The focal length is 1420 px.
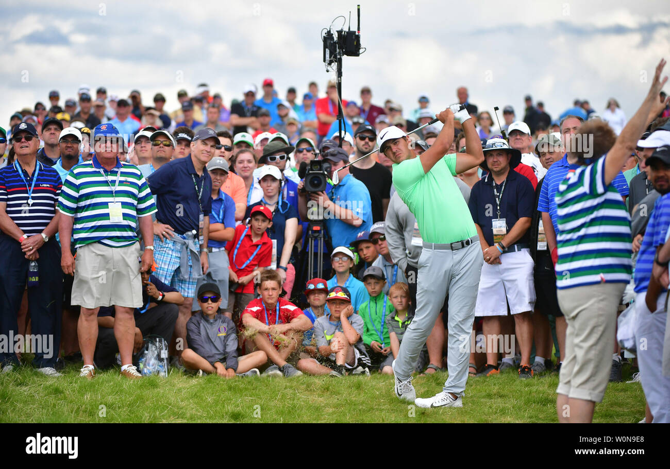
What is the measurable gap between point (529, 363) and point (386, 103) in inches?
707

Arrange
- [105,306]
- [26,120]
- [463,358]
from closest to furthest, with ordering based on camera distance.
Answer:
[463,358], [105,306], [26,120]

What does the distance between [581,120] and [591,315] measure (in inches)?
311

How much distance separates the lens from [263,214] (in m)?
17.6

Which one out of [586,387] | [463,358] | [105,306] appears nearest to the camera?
[586,387]

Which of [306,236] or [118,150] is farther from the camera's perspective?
[306,236]

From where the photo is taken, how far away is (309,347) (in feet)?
53.3

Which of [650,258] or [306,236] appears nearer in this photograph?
[650,258]

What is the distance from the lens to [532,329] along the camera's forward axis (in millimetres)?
15812

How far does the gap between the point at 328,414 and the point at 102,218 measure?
3571 millimetres

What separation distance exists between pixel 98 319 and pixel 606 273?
823cm

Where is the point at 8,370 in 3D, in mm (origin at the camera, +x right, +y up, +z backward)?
(-3215, -1340, -13945)

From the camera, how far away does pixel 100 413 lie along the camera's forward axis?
38.2ft

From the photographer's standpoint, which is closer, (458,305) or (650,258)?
(650,258)

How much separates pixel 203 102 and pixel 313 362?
1665cm

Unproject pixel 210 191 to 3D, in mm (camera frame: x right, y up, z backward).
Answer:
(-1486, 509, -16844)

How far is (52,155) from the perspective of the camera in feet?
59.9

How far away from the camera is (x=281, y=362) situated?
15.7 m

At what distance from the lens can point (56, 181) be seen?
15.4 metres

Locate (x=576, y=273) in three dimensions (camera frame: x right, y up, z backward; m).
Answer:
(1.52, -0.25, -8.95)

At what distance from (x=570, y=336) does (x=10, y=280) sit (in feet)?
24.3

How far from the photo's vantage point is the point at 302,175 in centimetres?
1786

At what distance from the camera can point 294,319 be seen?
1639cm
